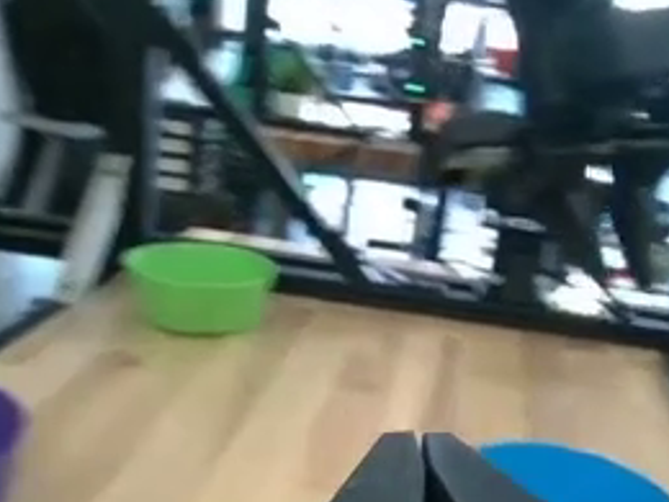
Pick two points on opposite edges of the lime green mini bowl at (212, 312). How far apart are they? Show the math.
Physical size ≈ 10.7 cm
Edges: (135, 288), (271, 288)
Size in pixels = 271 - 135 = 136 px
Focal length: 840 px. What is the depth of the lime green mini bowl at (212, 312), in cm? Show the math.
Depth = focal length * physical size / size in pixels = 840 * 10.7 / 136 = 66.1 cm
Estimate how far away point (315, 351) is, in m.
0.655
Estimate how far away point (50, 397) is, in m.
0.531
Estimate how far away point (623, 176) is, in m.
0.444
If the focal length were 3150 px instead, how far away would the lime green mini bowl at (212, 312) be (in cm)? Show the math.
Depth = focal length * physical size / size in pixels = 3150 * 10.7 / 136 = 247.8 cm
